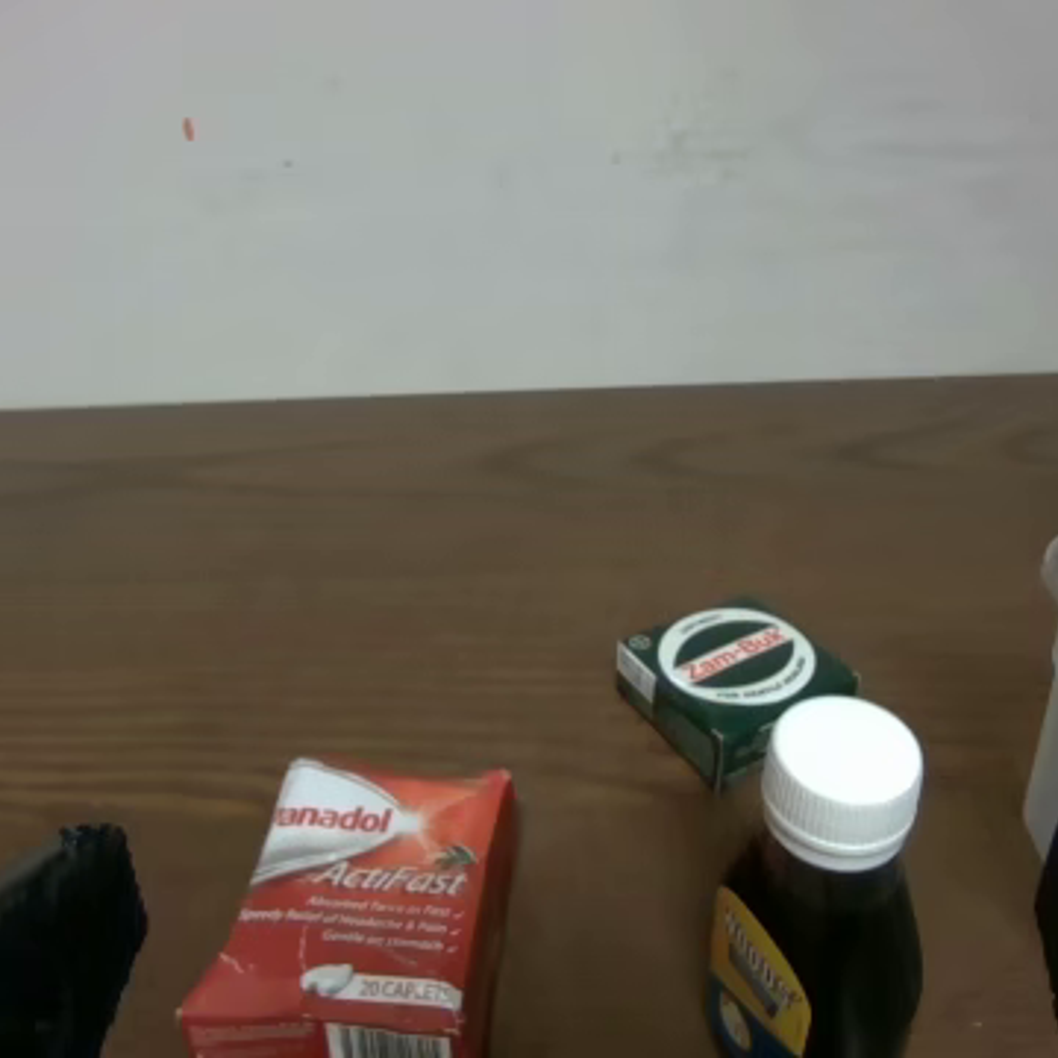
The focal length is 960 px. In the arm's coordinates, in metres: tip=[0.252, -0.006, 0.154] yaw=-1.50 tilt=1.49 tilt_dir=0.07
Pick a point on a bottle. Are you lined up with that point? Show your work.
Bottle: at (815, 959)
Going straight down, the gripper lands: below the image
Gap right in the image ≈ 0.051 m
Gap up in the image ≈ 0.060 m
Image right, in the arm's axes = (cos(yaw), sin(yaw)) = (cos(-1.50), sin(-1.50)) = (0.071, -0.997)
Image up, in the arm's axes = (-sin(yaw), cos(yaw)) = (0.997, 0.071)
Move = gap right · image right + gap up · image up = 0.051 · (0.071, -0.997) + 0.060 · (0.997, 0.071) = (0.063, -0.047) m
Goal = tip + move = (0.252, -0.006) + (0.063, -0.047) = (0.315, -0.053) m
Distance to move = √(0.063² + (-0.047)²) = 0.079 m
Lined up (within 0.02 m)? 0.079 ≥ 0.02, so no
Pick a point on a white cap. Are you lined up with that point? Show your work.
White cap: at (841, 780)
Going straight down, the gripper lands: below the image
Gap right in the image ≈ 0.052 m
Gap up in the image ≈ 0.067 m
Image right, in the arm's axes = (cos(yaw), sin(yaw)) = (cos(-1.50), sin(-1.50)) = (0.071, -0.997)
Image up, in the arm's axes = (-sin(yaw), cos(yaw)) = (0.997, 0.071)
Move = gap right · image right + gap up · image up = 0.052 · (0.071, -0.997) + 0.067 · (0.997, 0.071) = (0.070, -0.047) m
Goal = tip + move = (0.252, -0.006) + (0.070, -0.047) = (0.322, -0.053) m
Distance to move = √(0.070² + (-0.047)²) = 0.084 m
Lined up (within 0.02 m)? 0.084 ≥ 0.02, so no
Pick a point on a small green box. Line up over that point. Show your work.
Small green box: at (718, 665)
Going straight down, the gripper lands: below the image
Gap right in the image ≈ 0.053 m
Gap up in the image ≈ 0.206 m
Image right, in the arm's axes = (cos(yaw), sin(yaw)) = (cos(-1.50), sin(-1.50)) = (0.071, -0.997)
Image up, in the arm's axes = (-sin(yaw), cos(yaw)) = (0.997, 0.071)
Move = gap right · image right + gap up · image up = 0.053 · (0.071, -0.997) + 0.206 · (0.997, 0.071) = (0.209, -0.038) m
Goal = tip + move = (0.252, -0.006) + (0.209, -0.038) = (0.461, -0.044) m
Distance to move = √(0.209² + (-0.038)²) = 0.212 m
Lined up before the move (within 0.02 m)? 0.212 ≥ 0.02, so no
